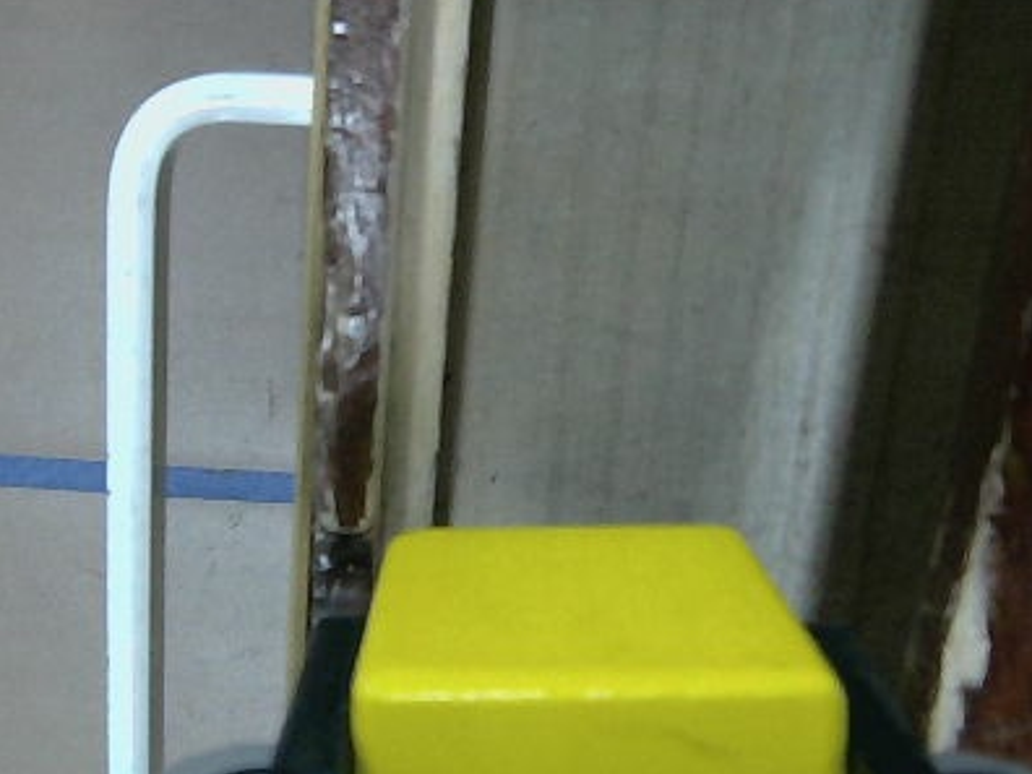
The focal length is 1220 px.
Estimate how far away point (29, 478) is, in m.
0.371
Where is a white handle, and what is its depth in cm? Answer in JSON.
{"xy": [230, 95], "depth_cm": 18.1}
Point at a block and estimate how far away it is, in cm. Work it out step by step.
Location: (600, 720)
Edge pixels: (353, 724), (845, 724)
Apparent size = 845 − 353 = 492 px
Real size ≈ 5.1 cm
Depth = focal length × real size ÷ apparent size = 1220 × 5.1 ÷ 492 = 12.6 cm
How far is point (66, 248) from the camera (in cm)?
35.4
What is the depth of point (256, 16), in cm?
33.9
